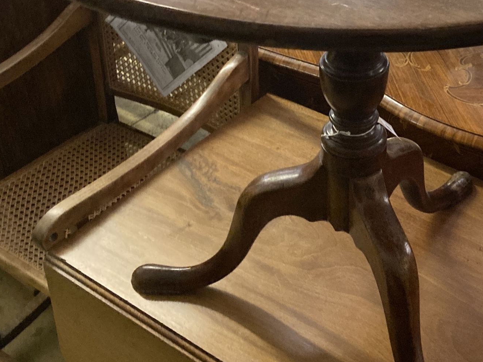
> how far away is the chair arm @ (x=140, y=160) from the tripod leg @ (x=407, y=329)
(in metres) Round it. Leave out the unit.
0.5
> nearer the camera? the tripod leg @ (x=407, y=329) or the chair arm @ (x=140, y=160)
tripod leg
